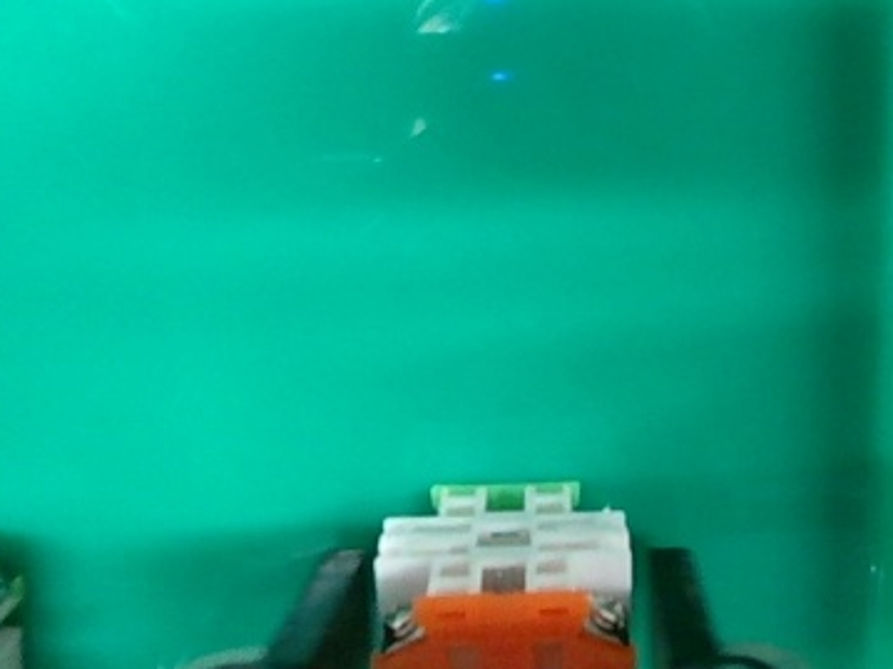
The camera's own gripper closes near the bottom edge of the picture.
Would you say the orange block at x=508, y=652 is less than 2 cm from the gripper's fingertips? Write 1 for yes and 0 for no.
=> 0
